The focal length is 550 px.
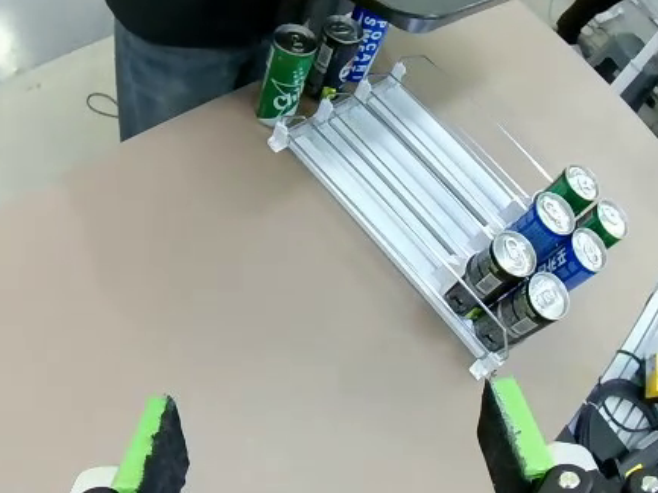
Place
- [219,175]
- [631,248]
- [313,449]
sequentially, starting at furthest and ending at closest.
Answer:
[631,248] → [219,175] → [313,449]

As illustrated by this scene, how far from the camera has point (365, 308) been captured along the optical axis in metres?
0.605

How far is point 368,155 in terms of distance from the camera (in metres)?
0.700

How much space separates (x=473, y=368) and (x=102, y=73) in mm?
1648

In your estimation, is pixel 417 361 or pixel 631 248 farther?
pixel 631 248

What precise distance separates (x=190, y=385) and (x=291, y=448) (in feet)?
0.379

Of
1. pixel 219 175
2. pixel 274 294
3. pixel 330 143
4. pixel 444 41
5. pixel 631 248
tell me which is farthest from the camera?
pixel 444 41

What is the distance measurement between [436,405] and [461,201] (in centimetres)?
27.2

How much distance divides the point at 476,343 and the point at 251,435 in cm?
27.8

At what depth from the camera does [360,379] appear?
0.567 meters

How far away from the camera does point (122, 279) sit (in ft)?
1.769

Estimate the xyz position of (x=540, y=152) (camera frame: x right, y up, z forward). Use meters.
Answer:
(0.333, 0.145, 0.815)

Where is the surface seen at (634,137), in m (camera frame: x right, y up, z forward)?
(0.590, 0.206, 0.936)

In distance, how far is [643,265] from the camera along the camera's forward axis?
77.9 centimetres

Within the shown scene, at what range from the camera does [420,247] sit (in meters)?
0.656

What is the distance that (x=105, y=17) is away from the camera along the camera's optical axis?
1.870 m

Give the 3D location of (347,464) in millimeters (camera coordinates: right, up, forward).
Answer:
(20, -217, 521)

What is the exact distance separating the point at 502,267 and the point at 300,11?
0.443 m

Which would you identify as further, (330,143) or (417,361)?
(330,143)

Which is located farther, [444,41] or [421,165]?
[444,41]

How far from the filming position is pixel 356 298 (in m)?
0.607

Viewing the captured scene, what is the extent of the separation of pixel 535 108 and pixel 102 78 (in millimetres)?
1458

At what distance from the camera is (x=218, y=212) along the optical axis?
23.86 inches
